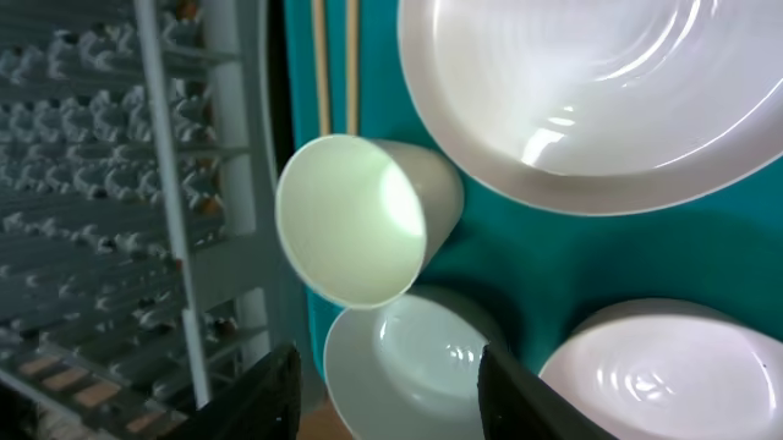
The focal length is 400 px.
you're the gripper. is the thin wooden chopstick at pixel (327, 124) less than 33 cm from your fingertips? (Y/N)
Y
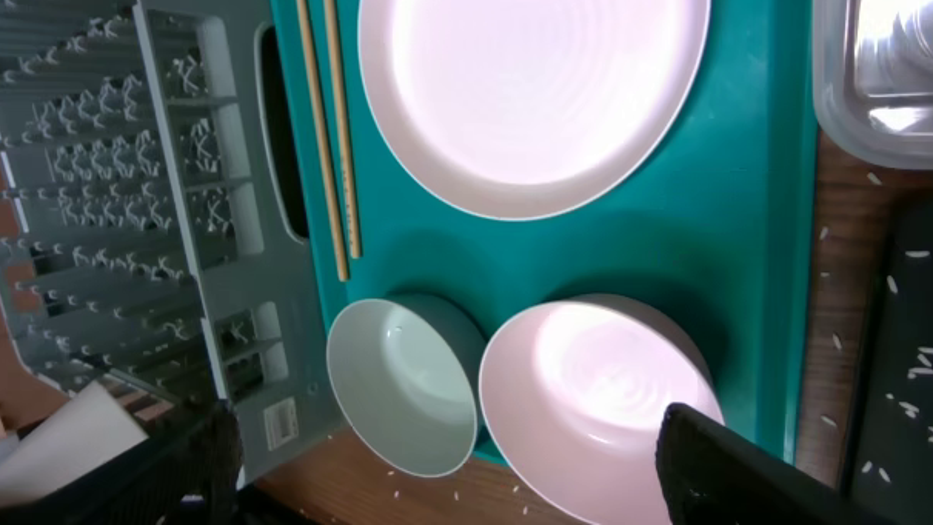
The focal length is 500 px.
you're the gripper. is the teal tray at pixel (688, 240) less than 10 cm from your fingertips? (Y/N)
N
